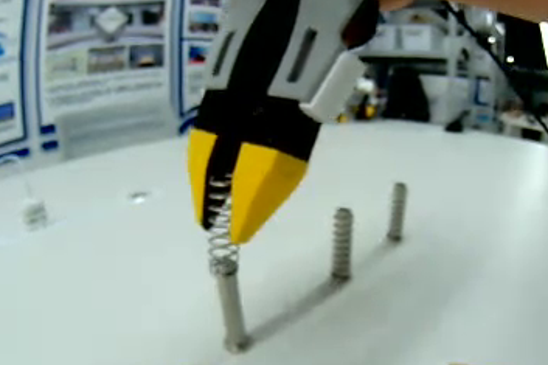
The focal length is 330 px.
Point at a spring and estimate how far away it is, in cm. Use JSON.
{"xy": [219, 201], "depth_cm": 15.4}
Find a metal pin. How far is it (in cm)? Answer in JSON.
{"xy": [343, 218], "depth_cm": 24.0}
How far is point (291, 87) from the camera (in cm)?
12.6
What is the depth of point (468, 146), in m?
0.957
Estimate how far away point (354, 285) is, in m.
0.250
